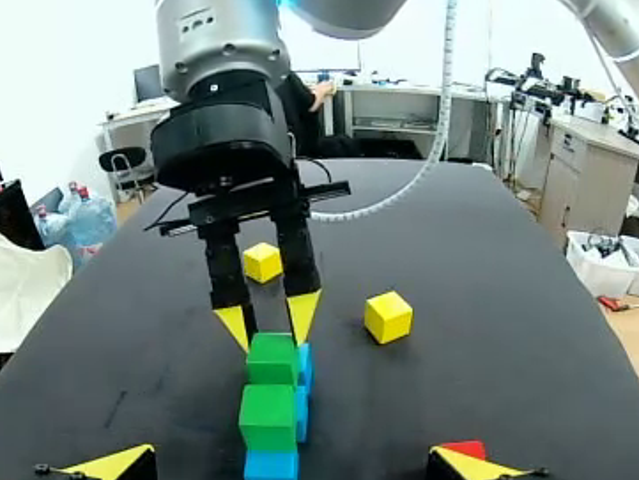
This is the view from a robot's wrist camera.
**Tell me the distance from the viewpoint to the point at (66, 227).
A. 853 mm
B. 437 mm
C. 3247 mm
D. 1664 mm**
D. 1664 mm

**Out of the point at (192, 41) and the point at (471, 29), which is closer in?
A. the point at (471, 29)
B. the point at (192, 41)**
B. the point at (192, 41)

**Does the point at (2, 188) or the point at (257, 454) sit farther from the camera?
A. the point at (2, 188)
B. the point at (257, 454)**
A. the point at (2, 188)

**Looking at this photo, what's the depth of the point at (301, 248)?
A. 245 mm
B. 142 mm**
A. 245 mm

**What's the depth to the point at (595, 461)?
A. 72 mm
B. 44 mm
C. 193 mm
D. 118 mm**
C. 193 mm

